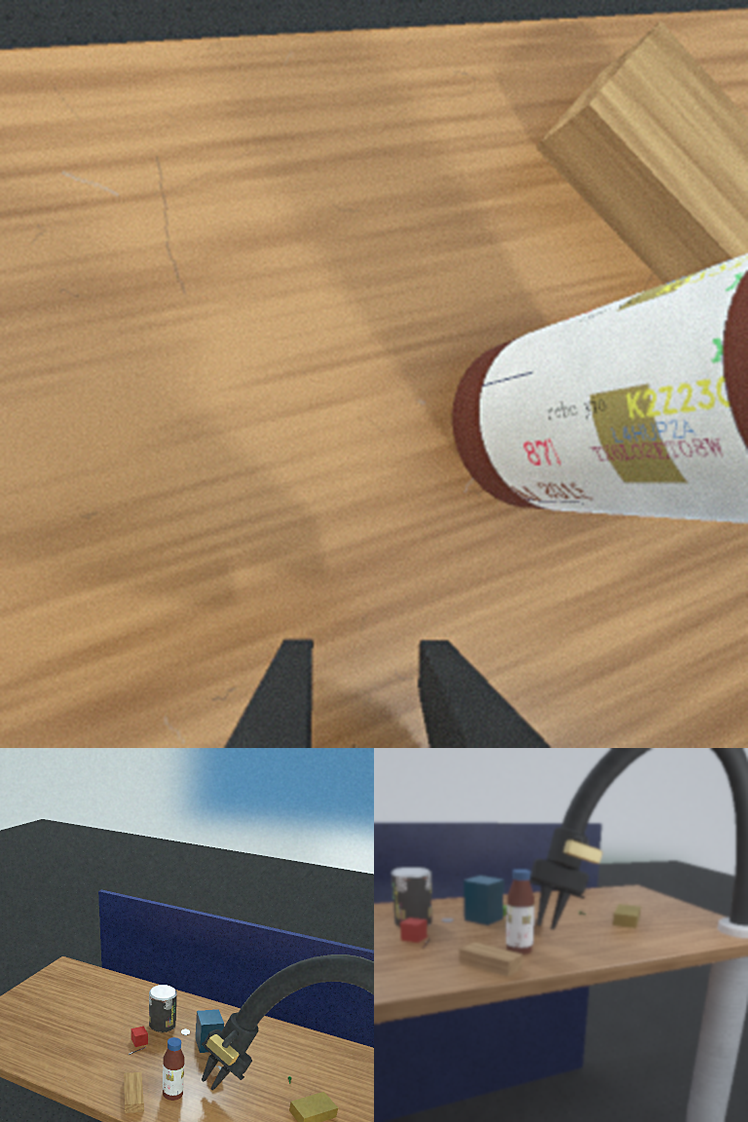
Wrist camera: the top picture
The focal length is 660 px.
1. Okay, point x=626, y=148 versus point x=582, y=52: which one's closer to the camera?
Point x=626, y=148
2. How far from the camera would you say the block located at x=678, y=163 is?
19cm
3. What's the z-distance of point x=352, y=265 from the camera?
18cm
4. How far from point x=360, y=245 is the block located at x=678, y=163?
9cm
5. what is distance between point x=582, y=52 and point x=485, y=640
18cm
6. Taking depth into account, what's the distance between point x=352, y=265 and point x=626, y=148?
8cm
